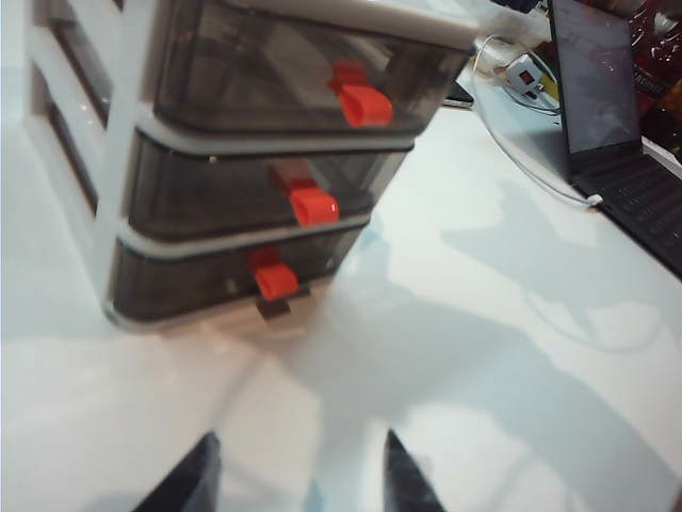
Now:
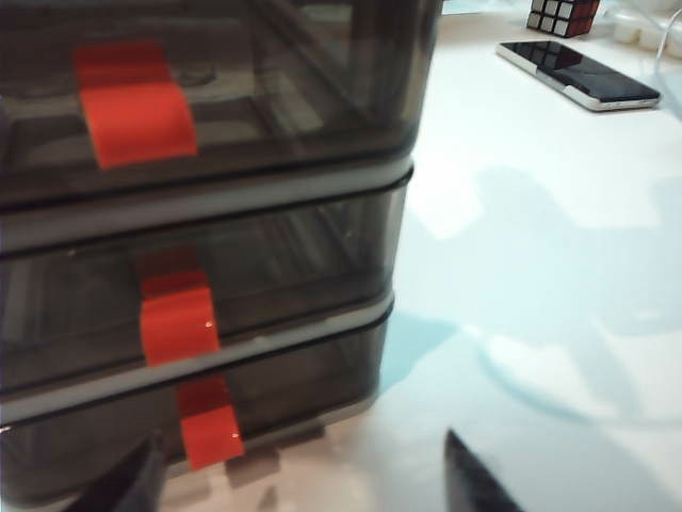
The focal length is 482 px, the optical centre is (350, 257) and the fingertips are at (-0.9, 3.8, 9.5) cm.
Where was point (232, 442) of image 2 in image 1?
[293, 283]
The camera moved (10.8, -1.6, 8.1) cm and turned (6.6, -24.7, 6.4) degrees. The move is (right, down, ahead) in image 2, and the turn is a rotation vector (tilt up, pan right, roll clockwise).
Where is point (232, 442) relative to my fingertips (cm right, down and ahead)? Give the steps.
Match in image 1: (293, 283)
Lens distortion: small
With the camera's turn undone = (293, 283) rotated by (-6.6, 24.7, -6.4) degrees = (514, 337)
Shift in x = 514 - 232 = 282 px
Pixels from centre = 514 - 350 = 164 px
Depth = (focal length * move right - pixels from centre * move ahead) / shift = (482 * 10.8 - 164 * 8.1) / 282 = (5205.6 - 1328.4) / 282 = 3877.2 / 282 = 13.7 cm
Right of the camera = (x - centre x) * depth / focal length = (232 - 350) * 13.7 / 482 = -3.4 cm
Down from the camera = (y - centre y) * depth / focal length = (442 - 257) * 13.7 / 482 = 5.3 cm
From the fingertips = (right, down, depth) - fingertips = (-3.4, 5.3, 13.7) - (-0.9, 3.8, 9.5) = (-2.5, 1.5, 4.2) cm
Would closing now pinch that exact spot? no
